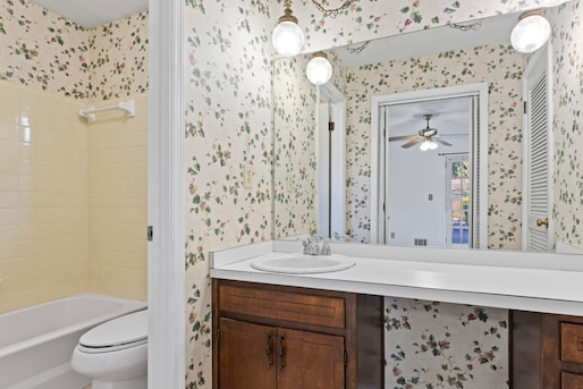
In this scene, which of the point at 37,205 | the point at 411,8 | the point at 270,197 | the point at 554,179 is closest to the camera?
the point at 554,179

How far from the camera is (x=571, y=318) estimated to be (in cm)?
96

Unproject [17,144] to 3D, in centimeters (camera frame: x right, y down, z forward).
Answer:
(-188, -34, 249)

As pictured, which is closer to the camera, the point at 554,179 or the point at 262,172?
the point at 554,179

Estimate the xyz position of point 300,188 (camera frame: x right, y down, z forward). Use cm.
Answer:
(6, -3, 205)

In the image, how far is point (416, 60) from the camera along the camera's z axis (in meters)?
1.74

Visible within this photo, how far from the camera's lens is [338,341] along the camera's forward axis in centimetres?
132

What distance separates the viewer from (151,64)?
1449 millimetres

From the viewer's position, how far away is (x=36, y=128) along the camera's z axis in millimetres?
2600

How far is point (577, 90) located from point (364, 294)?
126cm

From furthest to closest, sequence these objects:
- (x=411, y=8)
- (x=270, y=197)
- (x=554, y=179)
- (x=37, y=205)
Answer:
(x=37, y=205)
(x=270, y=197)
(x=411, y=8)
(x=554, y=179)

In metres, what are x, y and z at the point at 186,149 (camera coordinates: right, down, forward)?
(-0.44, -0.19, 1.46)

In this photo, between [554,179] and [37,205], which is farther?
[37,205]

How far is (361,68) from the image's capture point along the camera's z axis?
187cm

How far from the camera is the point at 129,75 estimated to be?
108 inches

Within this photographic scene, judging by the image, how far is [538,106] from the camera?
1467 mm

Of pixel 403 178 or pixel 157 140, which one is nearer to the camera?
pixel 157 140

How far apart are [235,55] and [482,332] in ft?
6.16

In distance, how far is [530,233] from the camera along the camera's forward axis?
58.5 inches

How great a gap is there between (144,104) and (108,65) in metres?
0.55

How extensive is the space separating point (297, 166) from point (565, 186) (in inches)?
52.9

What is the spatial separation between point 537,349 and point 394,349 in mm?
836

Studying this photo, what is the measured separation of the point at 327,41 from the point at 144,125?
1.53 metres
